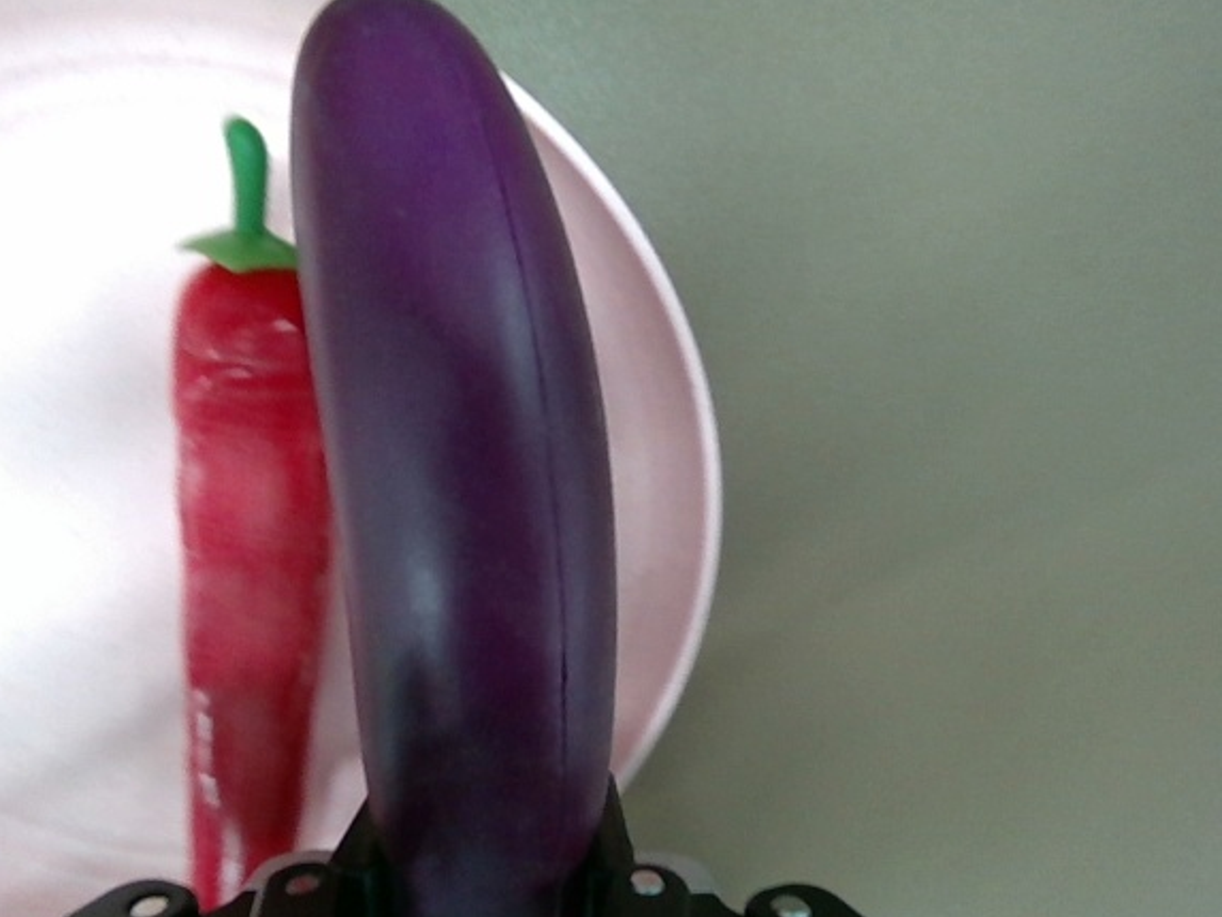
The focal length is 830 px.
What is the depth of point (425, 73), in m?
0.09
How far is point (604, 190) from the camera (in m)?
0.14
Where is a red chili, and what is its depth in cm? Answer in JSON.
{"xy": [252, 472], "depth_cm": 14.8}
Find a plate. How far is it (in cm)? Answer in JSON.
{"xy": [39, 122], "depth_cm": 13.4}
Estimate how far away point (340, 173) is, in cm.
8.7
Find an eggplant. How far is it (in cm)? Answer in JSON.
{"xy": [442, 293], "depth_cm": 8.5}
